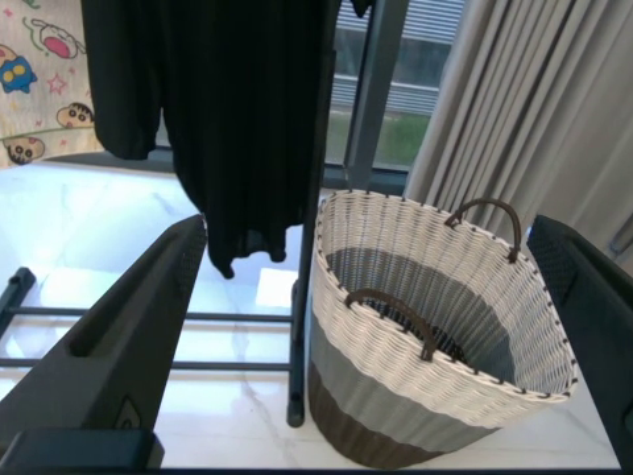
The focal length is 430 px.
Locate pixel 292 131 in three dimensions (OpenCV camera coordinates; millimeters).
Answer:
(-38, -169, 683)

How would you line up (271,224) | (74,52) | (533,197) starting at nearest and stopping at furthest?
(74,52)
(271,224)
(533,197)

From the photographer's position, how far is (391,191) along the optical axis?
1581 mm

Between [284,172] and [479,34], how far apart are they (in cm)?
69.0

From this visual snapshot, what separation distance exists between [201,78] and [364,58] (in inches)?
34.57

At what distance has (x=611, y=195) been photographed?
142.0cm

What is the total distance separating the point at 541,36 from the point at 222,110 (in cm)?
87.2

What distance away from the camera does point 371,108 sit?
1331 mm

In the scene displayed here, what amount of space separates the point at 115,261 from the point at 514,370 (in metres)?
1.04

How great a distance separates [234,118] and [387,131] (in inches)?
40.71

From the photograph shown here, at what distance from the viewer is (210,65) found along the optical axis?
53.2cm

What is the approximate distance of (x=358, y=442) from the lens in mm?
817

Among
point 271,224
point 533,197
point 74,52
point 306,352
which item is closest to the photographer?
point 74,52

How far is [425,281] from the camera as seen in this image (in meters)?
0.95

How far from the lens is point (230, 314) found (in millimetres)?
1103

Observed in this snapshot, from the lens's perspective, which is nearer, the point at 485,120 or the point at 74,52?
the point at 74,52

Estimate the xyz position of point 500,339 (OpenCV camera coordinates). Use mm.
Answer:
(374, 209, 847)

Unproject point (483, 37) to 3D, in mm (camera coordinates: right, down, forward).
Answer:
(416, -497, 1038)

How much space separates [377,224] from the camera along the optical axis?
2.982 feet

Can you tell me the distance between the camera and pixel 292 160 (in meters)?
0.72

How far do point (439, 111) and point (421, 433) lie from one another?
2.768 feet

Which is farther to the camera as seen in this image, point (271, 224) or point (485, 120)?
point (485, 120)

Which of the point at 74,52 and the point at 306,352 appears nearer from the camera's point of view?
the point at 74,52
